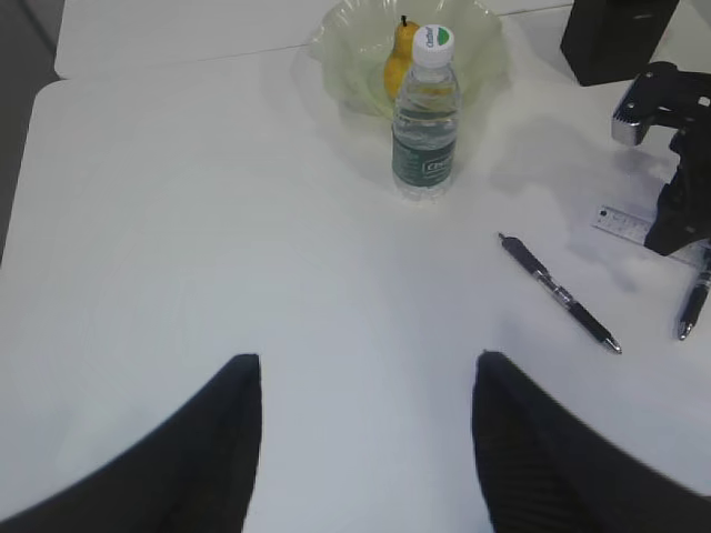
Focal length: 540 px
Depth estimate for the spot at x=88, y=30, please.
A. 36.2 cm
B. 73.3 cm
B.
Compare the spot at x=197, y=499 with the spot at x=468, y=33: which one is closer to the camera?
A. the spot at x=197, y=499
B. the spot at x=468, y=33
A.
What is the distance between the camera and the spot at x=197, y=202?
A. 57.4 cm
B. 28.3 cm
A.
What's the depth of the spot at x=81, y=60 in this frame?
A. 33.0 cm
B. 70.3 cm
B.
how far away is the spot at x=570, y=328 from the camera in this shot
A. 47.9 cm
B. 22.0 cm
A.
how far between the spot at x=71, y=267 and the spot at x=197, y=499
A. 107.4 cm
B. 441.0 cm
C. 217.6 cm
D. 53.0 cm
D.
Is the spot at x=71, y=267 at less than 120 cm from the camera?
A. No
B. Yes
B.
